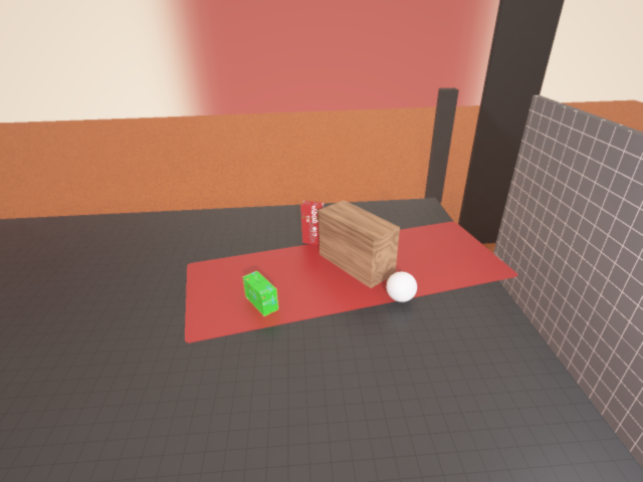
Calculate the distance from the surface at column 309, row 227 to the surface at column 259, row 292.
about 25.8 cm

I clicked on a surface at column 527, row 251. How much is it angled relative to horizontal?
about 90°

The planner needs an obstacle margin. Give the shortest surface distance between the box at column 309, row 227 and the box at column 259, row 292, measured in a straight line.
about 19.8 cm

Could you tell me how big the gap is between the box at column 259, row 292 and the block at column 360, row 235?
about 17.6 cm

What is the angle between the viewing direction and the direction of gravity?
about 59°

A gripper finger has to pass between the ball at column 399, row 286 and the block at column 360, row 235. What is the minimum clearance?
about 3.1 cm

